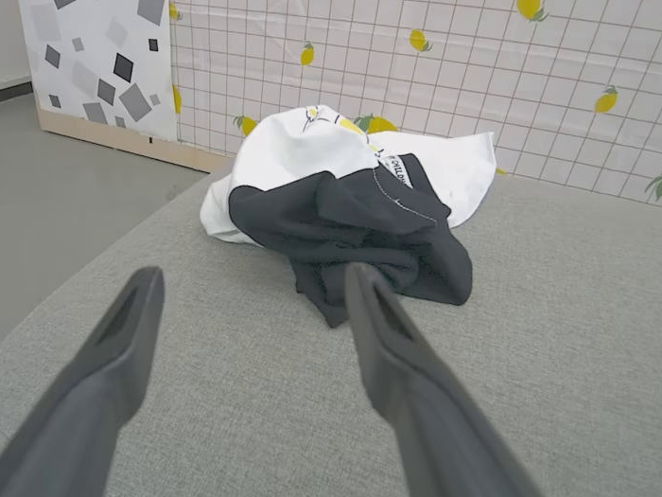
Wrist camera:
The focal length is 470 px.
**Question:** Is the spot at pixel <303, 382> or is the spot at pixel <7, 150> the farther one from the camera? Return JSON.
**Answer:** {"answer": "spot at pixel <7, 150>"}

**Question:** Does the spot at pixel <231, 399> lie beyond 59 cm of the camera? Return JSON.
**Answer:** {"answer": false}

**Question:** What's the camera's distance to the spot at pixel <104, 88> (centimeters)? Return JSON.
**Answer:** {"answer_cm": 119}

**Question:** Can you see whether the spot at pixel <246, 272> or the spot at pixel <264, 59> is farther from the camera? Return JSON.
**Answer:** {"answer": "spot at pixel <264, 59>"}

